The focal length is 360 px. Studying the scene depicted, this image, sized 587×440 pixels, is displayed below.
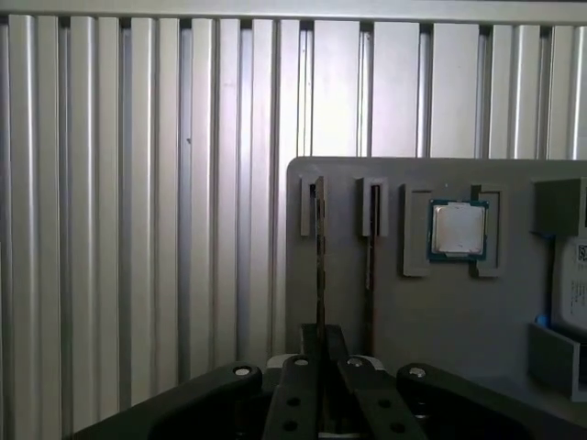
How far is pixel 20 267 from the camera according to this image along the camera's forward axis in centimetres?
23.9

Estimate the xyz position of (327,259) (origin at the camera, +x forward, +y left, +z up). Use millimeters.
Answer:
(232, -22, -23)

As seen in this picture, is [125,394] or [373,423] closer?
[373,423]

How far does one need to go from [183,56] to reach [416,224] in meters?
0.185

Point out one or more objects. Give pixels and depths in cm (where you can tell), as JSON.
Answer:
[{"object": "ram", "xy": [319, 253]}, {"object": "square silver processor", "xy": [457, 229], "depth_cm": 22.0}, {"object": "grey holder", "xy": [440, 321], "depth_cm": 23.5}]

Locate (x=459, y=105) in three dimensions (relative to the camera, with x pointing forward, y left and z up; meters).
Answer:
(0.235, -0.108, 0.077)

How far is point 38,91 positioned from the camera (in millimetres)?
236

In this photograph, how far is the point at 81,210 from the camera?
238 mm

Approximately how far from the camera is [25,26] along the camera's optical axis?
23.4 cm

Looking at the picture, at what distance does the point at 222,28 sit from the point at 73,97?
0.108 metres

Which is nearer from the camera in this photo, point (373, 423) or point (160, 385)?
point (373, 423)

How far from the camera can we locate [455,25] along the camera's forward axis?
234 mm

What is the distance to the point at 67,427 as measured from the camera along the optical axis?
245mm

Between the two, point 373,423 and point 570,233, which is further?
point 570,233

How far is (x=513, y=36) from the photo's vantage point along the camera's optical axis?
235 mm

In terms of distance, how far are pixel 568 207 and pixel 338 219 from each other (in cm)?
13.0

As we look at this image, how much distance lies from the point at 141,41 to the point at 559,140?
0.927 feet

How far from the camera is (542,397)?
23.7cm
